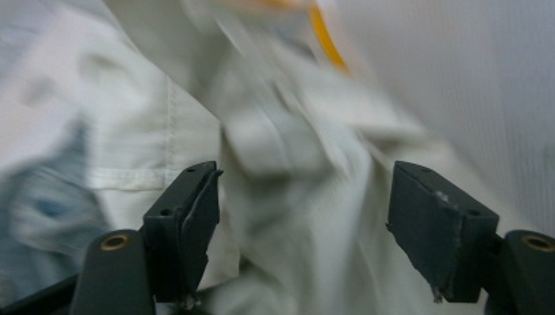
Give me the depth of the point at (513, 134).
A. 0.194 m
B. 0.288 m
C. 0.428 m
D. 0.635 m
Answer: A
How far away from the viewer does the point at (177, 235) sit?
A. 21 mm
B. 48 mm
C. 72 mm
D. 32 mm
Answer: C
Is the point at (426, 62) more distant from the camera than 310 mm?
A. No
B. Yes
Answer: A
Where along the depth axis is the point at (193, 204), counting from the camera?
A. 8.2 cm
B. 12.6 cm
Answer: A
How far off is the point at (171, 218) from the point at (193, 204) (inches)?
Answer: 0.4 in
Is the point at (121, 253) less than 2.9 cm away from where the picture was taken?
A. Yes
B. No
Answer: B
